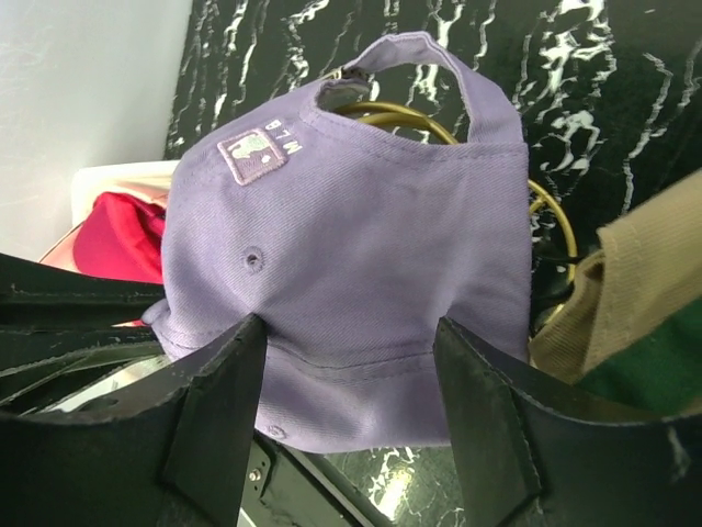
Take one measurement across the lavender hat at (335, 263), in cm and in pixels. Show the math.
Physical size ≈ 13.4 cm
Edge pixels: (329, 79), (343, 450)
Size in pixels = sqrt((343 - 329)^2 + (450 - 79)^2) = 371 px
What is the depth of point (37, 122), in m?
0.526
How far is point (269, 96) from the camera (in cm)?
48.6
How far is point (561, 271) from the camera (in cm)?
30.6
